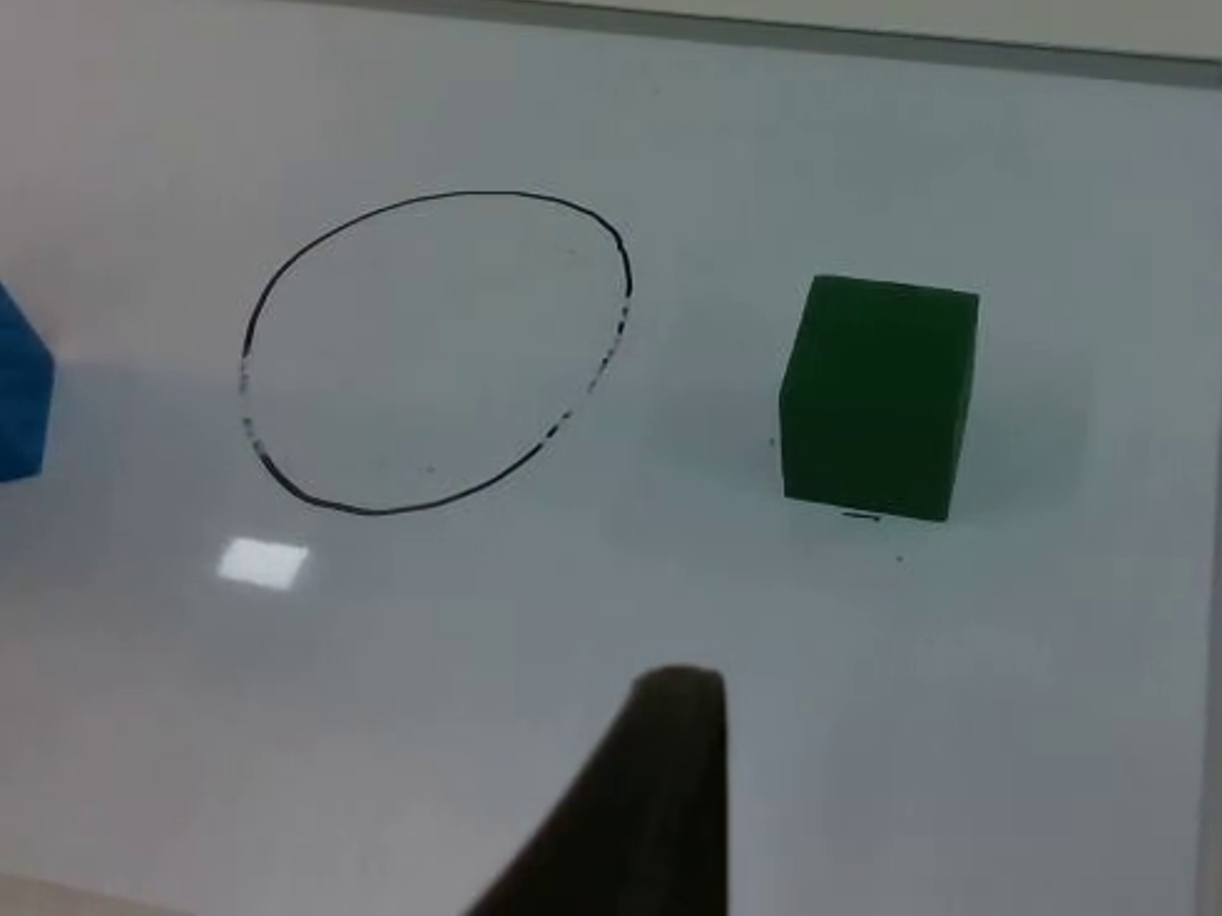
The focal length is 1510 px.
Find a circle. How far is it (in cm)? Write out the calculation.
Pixel: (434, 354)
Edge pixels: (240, 383), (625, 319)
Size in the image = sqrt((625 - 240)^2 + (383 - 319)^2) = 390 px
Physical size: about 12.6 cm
Distance = focal length * physical size / size in the image = 1510 * 12.6 / 390 = 48.8 cm
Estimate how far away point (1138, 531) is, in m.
0.44
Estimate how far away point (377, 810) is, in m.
0.39
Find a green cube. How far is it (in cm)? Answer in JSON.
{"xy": [879, 399], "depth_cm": 40.8}
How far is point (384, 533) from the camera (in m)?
0.45
